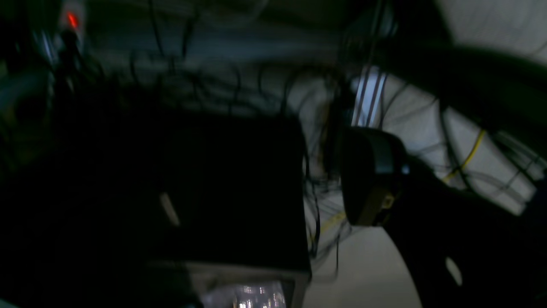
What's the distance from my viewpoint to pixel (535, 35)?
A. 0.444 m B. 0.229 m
A. 0.444 m
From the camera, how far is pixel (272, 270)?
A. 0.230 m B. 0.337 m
A. 0.230 m
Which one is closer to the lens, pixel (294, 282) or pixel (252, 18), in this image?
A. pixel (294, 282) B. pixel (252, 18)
A. pixel (294, 282)
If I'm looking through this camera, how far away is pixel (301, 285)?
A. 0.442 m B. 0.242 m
B. 0.242 m
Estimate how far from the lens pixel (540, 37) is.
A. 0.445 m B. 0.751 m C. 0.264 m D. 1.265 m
A. 0.445 m
